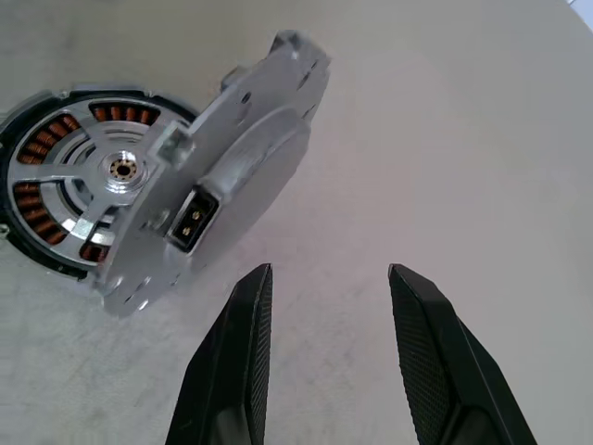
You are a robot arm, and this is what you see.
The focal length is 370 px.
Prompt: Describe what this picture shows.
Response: An open gripper with two black fingers is held above a pale surface, near a metal motor-like assembly with copper windings and a silver bracket.

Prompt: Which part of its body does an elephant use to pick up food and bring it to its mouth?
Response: An elephant uses its trunk.

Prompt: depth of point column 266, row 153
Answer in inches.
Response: 4.5 in

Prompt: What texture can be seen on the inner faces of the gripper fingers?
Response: The inner faces have a fine ridged texture.

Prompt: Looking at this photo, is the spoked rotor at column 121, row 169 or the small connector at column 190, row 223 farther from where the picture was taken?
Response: The spoked rotor

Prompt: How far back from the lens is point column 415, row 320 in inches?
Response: 3.2 in

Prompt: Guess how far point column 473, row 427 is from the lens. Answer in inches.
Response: 2.4 in

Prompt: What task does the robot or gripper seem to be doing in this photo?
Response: Approaching a mechanical part to handle it

